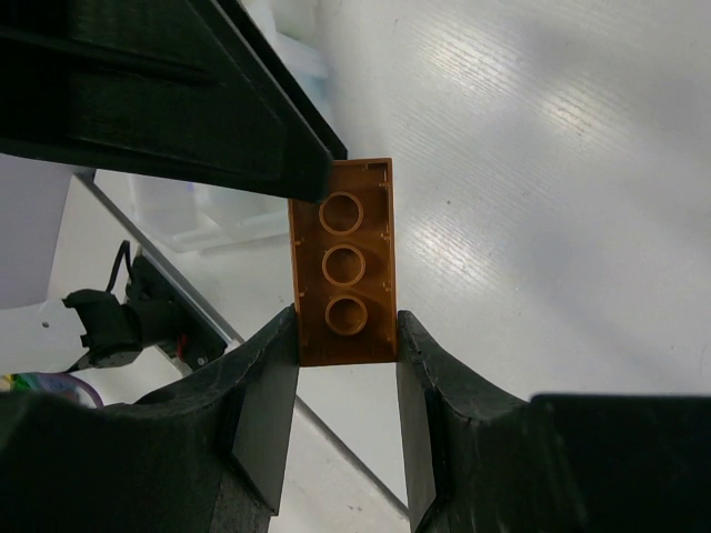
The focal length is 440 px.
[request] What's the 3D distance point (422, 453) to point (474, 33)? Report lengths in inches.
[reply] ~13.7 in
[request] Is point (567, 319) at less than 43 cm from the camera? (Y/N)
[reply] Y
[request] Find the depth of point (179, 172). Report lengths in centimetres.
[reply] ~9.5 cm
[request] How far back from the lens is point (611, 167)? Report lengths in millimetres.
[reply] ~304 mm
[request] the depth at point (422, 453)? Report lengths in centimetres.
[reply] ~7.6 cm
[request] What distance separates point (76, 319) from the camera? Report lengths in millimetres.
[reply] ~456 mm
